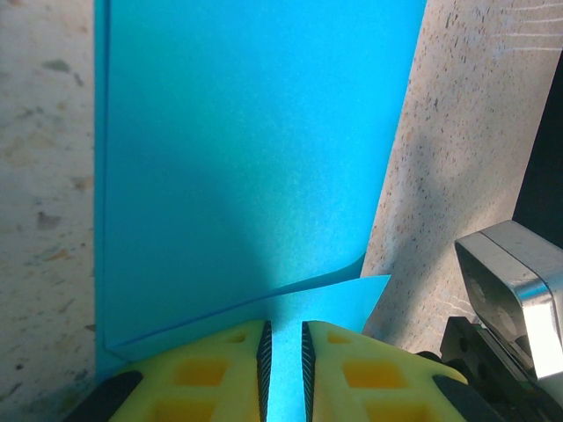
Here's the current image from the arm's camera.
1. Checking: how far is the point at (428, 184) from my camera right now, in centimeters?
Around 17.2 cm
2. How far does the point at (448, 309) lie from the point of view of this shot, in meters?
Around 0.304 m
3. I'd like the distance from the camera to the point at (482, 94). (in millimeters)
Around 202 mm
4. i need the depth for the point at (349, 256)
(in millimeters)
Around 126 mm
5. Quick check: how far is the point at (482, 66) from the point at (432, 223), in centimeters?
Around 9.2 cm
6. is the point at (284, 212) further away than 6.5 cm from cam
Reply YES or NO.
YES
